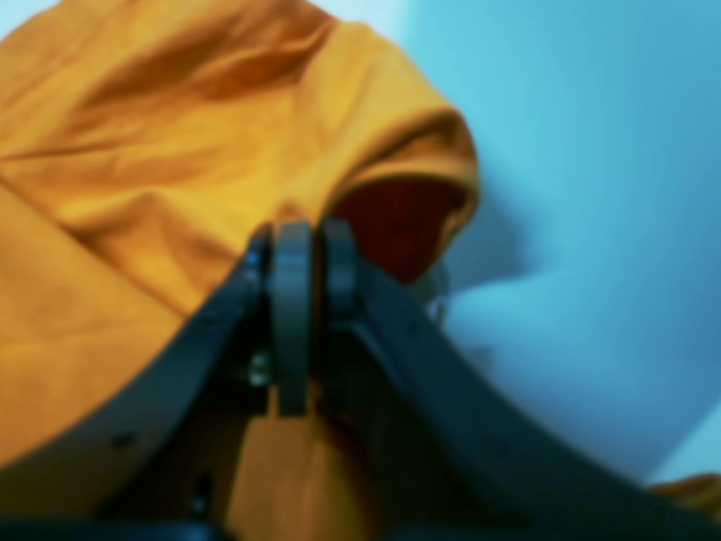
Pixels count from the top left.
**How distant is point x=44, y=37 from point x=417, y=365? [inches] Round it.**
Roughly 8 inches

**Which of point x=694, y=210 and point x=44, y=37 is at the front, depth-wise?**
Point x=44, y=37

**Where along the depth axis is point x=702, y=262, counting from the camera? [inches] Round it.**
Roughly 8 inches

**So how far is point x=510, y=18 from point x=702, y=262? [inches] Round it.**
Roughly 5 inches

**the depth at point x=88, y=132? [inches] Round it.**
Roughly 6 inches

